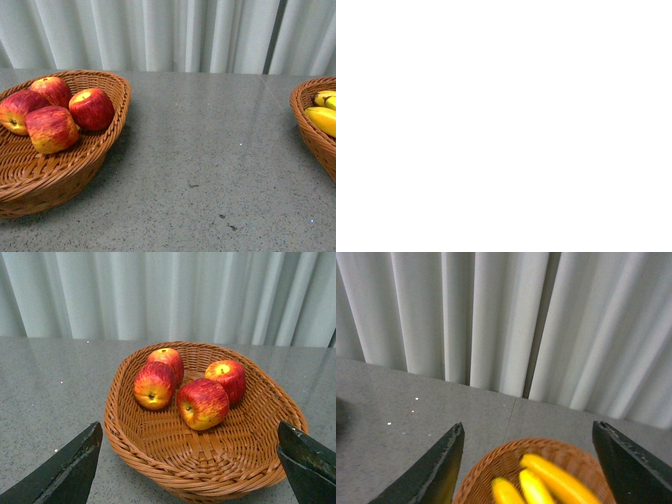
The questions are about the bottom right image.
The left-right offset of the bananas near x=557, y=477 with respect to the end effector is 7.7 cm right.
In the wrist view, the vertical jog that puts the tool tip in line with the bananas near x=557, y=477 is 23.2 cm down.
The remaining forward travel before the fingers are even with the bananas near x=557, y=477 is 13.5 cm.
